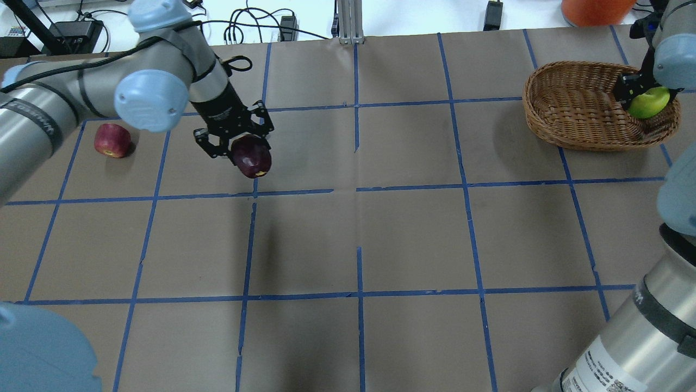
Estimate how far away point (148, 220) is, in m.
0.877
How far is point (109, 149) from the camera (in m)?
0.922
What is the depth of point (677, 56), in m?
0.546
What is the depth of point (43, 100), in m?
0.431
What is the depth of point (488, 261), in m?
0.801
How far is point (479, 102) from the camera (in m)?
0.961
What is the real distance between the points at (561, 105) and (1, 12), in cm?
180.7
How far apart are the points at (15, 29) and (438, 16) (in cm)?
138.8
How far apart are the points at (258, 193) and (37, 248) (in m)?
0.512
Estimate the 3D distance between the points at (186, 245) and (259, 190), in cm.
20.1
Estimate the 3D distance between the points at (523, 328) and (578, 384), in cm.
33.1
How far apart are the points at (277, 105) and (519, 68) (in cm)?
64.2
